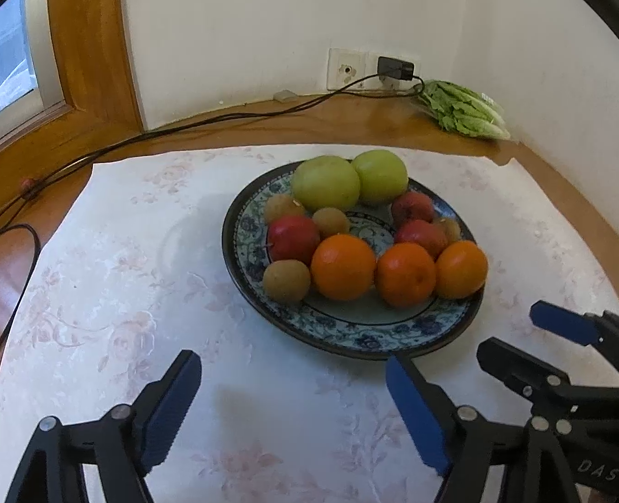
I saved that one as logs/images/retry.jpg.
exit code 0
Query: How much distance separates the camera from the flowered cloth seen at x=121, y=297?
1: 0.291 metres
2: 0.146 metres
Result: 2: 0.146 metres
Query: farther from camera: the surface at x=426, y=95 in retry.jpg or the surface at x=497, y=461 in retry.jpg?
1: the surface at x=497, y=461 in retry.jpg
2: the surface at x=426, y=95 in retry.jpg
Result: 2: the surface at x=426, y=95 in retry.jpg
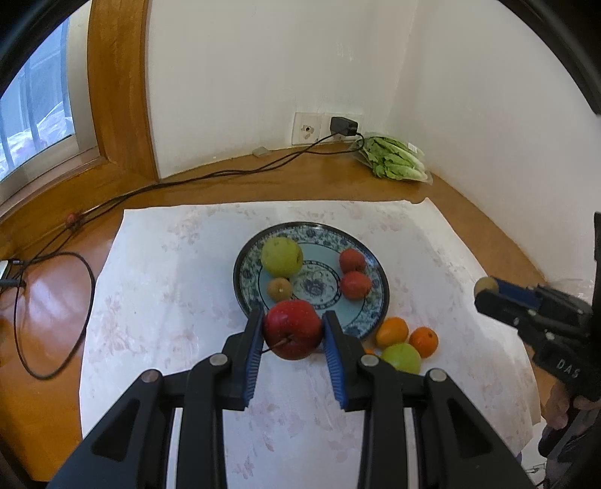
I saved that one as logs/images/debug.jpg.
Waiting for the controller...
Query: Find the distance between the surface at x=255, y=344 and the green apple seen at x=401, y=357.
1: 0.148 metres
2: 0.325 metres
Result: 1: 0.148 metres
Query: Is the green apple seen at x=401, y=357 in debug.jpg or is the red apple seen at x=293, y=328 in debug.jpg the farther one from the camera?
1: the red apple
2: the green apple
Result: 2: the green apple
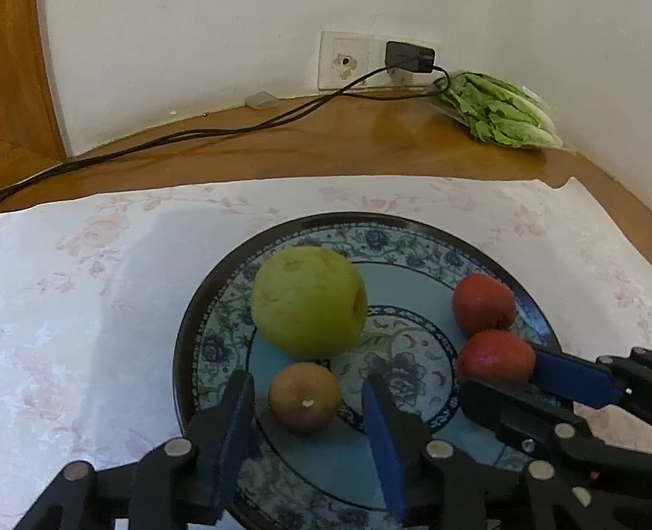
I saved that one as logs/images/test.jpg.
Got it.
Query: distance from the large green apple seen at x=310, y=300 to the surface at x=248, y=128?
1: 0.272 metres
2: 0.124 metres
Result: 1: 0.272 metres
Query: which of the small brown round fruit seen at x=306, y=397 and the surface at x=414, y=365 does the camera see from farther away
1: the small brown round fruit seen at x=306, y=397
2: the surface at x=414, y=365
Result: 2: the surface at x=414, y=365
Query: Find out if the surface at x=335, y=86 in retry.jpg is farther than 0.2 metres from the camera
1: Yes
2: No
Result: 1: Yes
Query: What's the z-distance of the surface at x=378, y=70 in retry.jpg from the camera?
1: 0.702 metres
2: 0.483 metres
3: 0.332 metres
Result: 2: 0.483 metres
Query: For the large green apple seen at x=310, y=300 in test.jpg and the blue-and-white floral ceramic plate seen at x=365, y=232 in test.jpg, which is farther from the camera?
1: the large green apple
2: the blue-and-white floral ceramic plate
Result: 2: the blue-and-white floral ceramic plate
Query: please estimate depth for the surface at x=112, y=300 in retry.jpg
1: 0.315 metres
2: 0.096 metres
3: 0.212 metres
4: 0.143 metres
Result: 4: 0.143 metres
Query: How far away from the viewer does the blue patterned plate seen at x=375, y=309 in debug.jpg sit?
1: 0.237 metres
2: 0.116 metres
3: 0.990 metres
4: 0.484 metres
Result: 1: 0.237 metres
